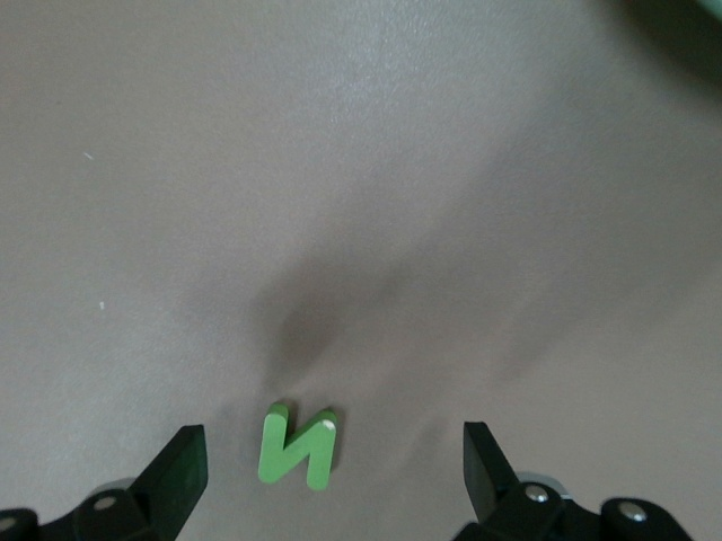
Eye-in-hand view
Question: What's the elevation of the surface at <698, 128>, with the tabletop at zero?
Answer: around 0.0 cm

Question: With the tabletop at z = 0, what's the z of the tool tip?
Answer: around 2.1 cm

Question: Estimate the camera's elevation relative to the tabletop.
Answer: around 17.3 cm

